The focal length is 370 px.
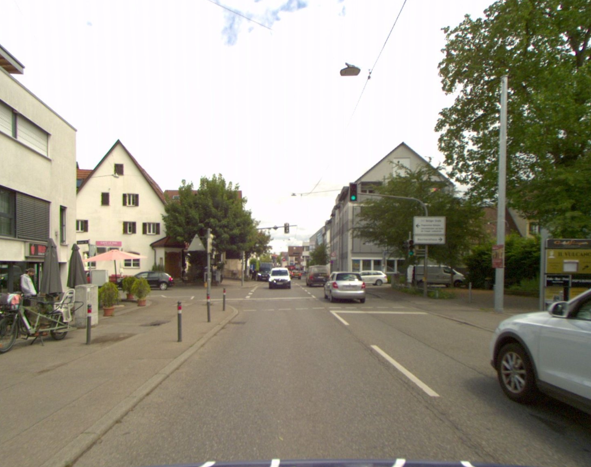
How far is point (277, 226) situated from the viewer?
3493cm

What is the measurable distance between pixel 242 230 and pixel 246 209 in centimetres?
268

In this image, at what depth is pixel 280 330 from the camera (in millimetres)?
9895

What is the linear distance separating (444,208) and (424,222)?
10.3 feet

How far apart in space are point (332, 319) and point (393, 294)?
36.0 ft

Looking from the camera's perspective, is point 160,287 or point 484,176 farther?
point 160,287

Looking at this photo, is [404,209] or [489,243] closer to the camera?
[404,209]

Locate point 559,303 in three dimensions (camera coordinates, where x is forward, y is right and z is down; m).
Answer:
(12.76, 8.87, 2.42)

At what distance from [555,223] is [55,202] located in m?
19.8

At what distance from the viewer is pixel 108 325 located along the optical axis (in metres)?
10.8

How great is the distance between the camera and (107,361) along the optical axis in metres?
6.57

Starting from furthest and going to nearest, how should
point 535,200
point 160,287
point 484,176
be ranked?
1. point 160,287
2. point 484,176
3. point 535,200

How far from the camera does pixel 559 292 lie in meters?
12.7

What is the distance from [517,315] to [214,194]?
2400cm

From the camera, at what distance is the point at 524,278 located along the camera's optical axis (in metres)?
24.4

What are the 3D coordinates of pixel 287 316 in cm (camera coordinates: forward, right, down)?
(1324, -33, 305)

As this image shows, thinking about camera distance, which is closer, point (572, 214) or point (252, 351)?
point (252, 351)

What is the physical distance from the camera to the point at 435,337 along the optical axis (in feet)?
30.0

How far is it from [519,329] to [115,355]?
10.1m

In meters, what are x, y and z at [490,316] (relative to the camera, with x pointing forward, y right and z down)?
(12.92, 6.69, 2.89)

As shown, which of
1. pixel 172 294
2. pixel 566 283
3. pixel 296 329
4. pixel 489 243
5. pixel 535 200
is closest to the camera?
pixel 296 329

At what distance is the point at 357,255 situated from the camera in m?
43.8

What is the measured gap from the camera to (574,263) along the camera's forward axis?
1275cm
